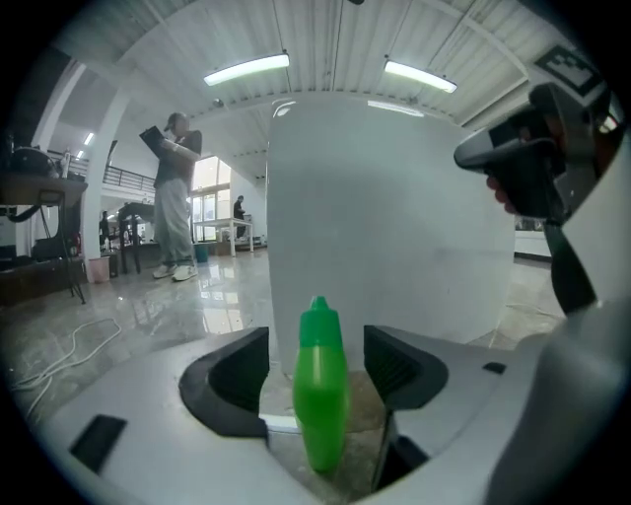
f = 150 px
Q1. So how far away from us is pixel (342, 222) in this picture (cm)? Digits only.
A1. 25.0

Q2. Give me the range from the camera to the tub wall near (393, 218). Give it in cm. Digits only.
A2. 24.9

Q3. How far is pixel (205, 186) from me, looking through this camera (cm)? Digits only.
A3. 613.0

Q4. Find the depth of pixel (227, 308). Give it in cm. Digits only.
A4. 63.7

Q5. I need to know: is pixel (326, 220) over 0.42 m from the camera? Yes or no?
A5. No

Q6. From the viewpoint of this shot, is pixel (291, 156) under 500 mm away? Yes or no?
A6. Yes

